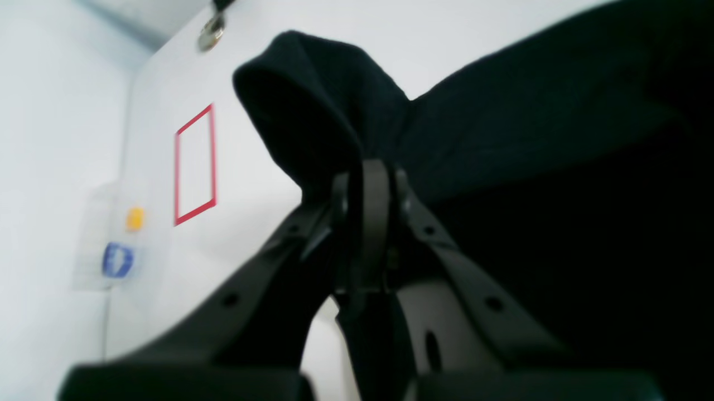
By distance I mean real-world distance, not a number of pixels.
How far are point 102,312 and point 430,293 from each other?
0.597 metres

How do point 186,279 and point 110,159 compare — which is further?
point 110,159

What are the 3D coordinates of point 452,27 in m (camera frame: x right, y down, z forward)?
(0.077, -0.154, 0.262)

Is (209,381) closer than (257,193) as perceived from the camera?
Yes

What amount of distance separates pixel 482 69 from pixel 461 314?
0.197 meters

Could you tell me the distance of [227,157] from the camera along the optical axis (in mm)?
402

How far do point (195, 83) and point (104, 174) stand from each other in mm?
238

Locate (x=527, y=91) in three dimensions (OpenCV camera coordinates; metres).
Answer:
(0.106, -0.073, 0.194)

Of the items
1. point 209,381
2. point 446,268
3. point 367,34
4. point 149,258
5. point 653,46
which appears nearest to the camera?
point 209,381

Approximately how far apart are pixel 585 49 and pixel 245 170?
0.344 meters

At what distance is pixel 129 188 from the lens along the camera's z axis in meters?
0.527

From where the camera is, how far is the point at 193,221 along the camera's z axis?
411 mm

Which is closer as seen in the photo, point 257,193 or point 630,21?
point 630,21

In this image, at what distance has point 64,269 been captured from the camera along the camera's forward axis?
0.453 m

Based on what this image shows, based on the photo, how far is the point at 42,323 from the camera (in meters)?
0.415

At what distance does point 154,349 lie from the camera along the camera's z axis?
0.050 metres

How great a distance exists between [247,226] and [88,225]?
34.8cm

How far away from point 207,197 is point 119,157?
12.05 inches

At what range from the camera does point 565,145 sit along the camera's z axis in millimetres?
173

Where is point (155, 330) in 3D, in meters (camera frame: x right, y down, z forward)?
(-0.275, 0.168, 0.397)

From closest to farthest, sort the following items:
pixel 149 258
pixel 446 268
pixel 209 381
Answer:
1. pixel 209 381
2. pixel 446 268
3. pixel 149 258

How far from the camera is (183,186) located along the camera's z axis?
446 mm

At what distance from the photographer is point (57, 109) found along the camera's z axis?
0.502 m
